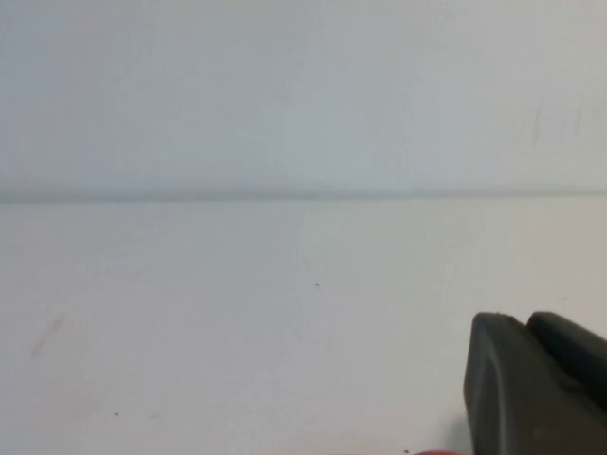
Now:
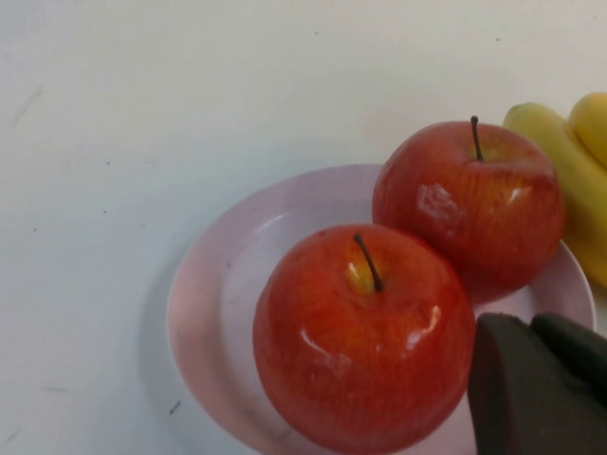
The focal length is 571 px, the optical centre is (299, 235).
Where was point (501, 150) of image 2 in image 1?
out of view
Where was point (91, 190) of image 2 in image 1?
[100, 439]
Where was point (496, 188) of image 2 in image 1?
out of view
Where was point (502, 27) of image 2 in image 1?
[485, 300]
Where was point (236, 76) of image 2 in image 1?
[246, 322]
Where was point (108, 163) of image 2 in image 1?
[119, 409]
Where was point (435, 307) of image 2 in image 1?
out of view
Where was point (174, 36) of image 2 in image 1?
[194, 271]
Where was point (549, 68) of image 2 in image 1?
hidden
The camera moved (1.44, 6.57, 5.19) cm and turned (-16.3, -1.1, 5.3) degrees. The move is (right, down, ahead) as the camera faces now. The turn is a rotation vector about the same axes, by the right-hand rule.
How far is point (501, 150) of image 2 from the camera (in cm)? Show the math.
Same point in image 1: out of view, so can't triangulate
Depth by eye ≈ 23.7 cm
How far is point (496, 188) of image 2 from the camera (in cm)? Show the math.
Same point in image 1: out of view, so can't triangulate
Depth by eye ≈ 22.1 cm
